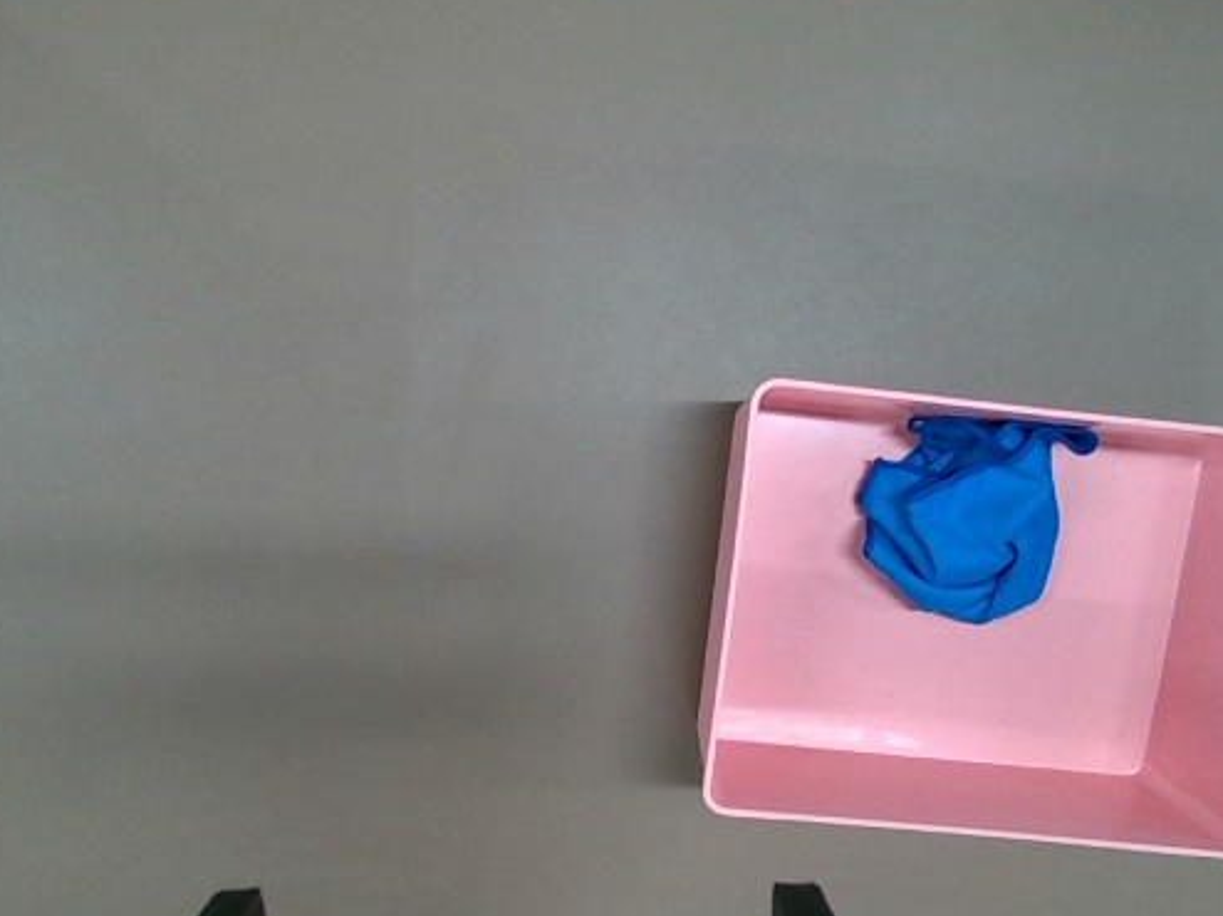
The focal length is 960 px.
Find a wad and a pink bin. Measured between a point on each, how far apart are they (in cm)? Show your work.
Wad: pixel (966, 526), depth ≈ 57.0 cm
Pink bin: pixel (949, 795), depth ≈ 58.6 cm
Offset across the image ≈ 16.5 cm
Depth offset = 58.6 − 57.0 = 1.6 cm
Total distance = √(offset across the image² + depth offset²) = √(16.5² + 1.6²) = 16.6 cm
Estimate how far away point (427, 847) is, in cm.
64.6
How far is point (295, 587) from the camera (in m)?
0.62
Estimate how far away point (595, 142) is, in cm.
57.7
